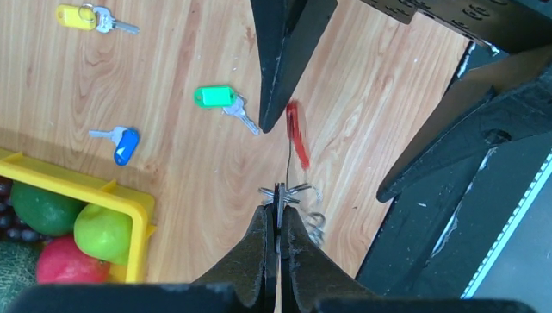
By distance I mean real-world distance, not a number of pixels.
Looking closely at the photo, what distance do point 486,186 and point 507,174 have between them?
0.02m

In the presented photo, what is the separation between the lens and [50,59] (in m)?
0.43

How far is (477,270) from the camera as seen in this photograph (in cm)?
41.2

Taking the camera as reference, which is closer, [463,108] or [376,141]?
[463,108]

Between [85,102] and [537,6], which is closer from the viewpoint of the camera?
[537,6]

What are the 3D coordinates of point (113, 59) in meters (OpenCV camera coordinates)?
(-0.180, -0.106, 0.416)

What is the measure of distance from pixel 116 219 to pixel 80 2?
0.24 metres

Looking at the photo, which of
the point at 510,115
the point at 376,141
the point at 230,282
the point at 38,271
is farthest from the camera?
the point at 38,271

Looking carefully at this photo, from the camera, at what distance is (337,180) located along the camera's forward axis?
415 mm

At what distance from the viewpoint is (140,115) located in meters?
0.43

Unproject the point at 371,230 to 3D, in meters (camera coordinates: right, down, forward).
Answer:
(0.110, 0.086, 0.425)

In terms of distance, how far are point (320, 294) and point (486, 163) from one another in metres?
0.37

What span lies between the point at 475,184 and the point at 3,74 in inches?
21.66

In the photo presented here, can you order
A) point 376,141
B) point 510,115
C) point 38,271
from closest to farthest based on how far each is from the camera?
point 510,115 → point 376,141 → point 38,271

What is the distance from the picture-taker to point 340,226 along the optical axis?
1.411 feet

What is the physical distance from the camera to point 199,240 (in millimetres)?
465

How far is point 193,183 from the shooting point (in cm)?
44.4

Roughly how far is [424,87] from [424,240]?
169 millimetres

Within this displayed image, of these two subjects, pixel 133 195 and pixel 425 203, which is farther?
pixel 133 195

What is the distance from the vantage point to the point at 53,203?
1.372ft

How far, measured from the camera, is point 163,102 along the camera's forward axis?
1.380 ft

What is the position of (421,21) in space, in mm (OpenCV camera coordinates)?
(139, -129, 357)

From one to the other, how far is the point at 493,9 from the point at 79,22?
41.9 cm
